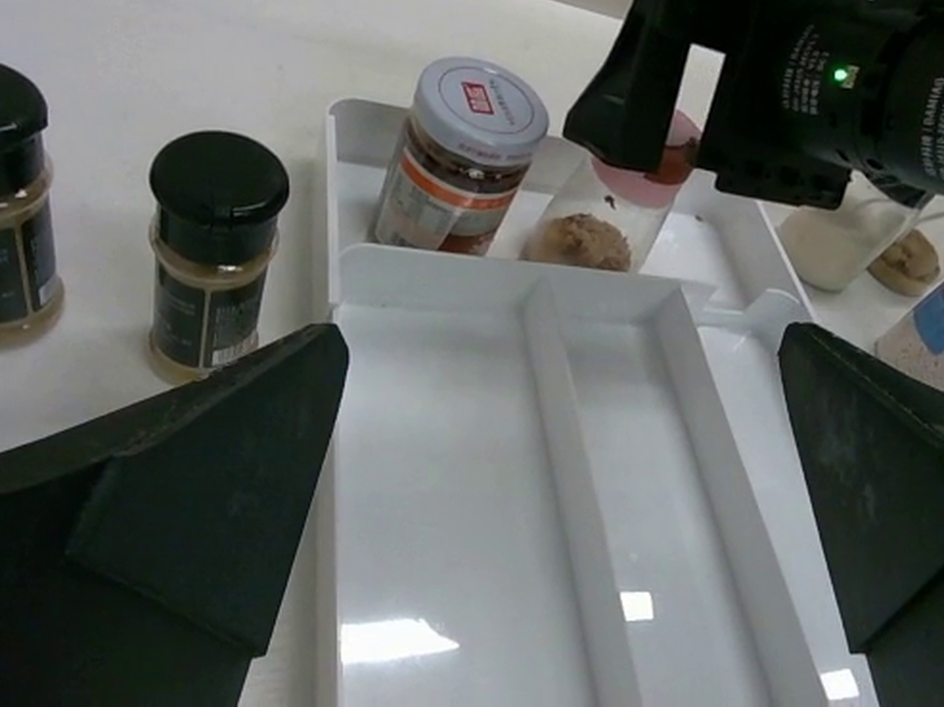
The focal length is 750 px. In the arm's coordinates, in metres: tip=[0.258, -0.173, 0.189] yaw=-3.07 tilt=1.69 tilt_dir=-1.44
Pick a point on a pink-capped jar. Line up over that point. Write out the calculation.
Pink-capped jar: at (604, 219)
Going straight down, the gripper lands at: (356, 640)
Error right in the picture: about 0.067 m
Error up in the picture: about 0.189 m
Picture right, in the arm's axes = (cos(yaw), sin(yaw)) = (cos(-3.07), sin(-3.07)) = (-0.997, -0.072)
Picture up, in the arm's axes = (-sin(yaw), cos(yaw)) = (0.072, -0.997)
Move = error right * picture right + error up * picture up = 0.067 * (-0.997, -0.072) + 0.189 * (0.072, -0.997) = (-0.053, -0.193) m
New position = tip + move = (0.258, -0.173) + (-0.053, -0.193) = (0.205, -0.366) m
Distance to move = sqrt((-0.053)^2 + (-0.193)^2) = 0.200 m
Lined up before moving (within 0.02 m)? 0.200 >= 0.02, so no
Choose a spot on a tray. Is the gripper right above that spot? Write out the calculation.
Tray: at (565, 520)
Going straight down, the gripper lands at: (356, 640)
Error right in the picture: about 0.075 m
Error up in the picture: about 0.059 m
Picture right, in the arm's axes = (cos(yaw), sin(yaw)) = (cos(-3.07), sin(-3.07)) = (-0.997, -0.072)
Picture up, in the arm's axes = (-sin(yaw), cos(yaw)) = (0.072, -0.997)
Move = error right * picture right + error up * picture up = 0.075 * (-0.997, -0.072) + 0.059 * (0.072, -0.997) = (-0.071, -0.064) m
New position = tip + move = (0.258, -0.173) + (-0.071, -0.064) = (0.187, -0.237) m
Distance to move = sqrt((-0.071)^2 + (-0.064)^2) = 0.096 m
Lined up (within 0.02 m)? 0.096 >= 0.02, so no
